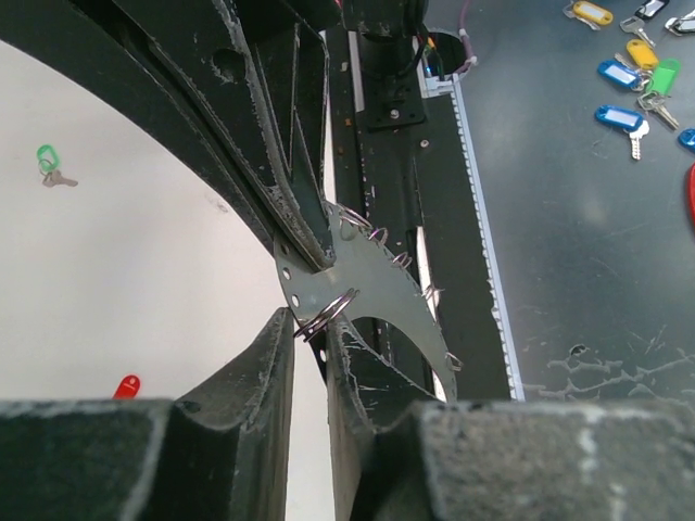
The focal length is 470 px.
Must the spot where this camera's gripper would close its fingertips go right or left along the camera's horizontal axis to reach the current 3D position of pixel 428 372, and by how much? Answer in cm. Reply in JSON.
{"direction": "right", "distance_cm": 9.0}

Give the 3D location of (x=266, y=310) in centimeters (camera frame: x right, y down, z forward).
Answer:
(-8.9, 5.5, 50.2)

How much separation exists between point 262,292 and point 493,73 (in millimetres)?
389

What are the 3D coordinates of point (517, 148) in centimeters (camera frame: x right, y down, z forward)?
(19.2, -12.8, 54.4)

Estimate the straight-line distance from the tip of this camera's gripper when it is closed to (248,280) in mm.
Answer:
382

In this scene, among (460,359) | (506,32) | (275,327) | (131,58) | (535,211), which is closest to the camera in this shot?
(131,58)

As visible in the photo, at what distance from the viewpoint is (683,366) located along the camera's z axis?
0.440 metres

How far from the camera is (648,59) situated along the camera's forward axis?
564 mm

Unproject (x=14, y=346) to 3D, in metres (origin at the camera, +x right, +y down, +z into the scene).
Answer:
(-0.388, 0.101, 0.513)

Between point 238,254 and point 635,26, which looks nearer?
point 238,254

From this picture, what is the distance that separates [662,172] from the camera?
0.515 metres

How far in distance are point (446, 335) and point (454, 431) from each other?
45.0 centimetres

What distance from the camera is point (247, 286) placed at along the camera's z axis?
1.690 feet

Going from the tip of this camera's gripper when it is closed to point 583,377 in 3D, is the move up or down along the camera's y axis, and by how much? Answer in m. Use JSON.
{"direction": "down", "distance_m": 0.089}

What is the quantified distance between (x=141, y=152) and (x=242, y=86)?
555 mm

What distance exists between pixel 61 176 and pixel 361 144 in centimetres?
40.4

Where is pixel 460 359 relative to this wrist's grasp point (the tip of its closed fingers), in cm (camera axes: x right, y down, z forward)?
(12.1, 7.8, 31.1)

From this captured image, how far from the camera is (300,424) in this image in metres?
0.456

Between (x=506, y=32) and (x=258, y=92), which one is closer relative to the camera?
(x=258, y=92)

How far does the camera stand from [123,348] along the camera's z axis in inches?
19.69

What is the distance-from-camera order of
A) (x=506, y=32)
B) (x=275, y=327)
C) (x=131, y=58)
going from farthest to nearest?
(x=506, y=32)
(x=275, y=327)
(x=131, y=58)

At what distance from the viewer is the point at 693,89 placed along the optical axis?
0.550 metres

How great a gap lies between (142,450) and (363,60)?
61.8cm

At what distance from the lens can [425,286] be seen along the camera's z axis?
492mm

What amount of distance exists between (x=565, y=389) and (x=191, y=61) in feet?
1.449

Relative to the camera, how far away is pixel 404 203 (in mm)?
531

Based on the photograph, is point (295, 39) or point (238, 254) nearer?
point (295, 39)
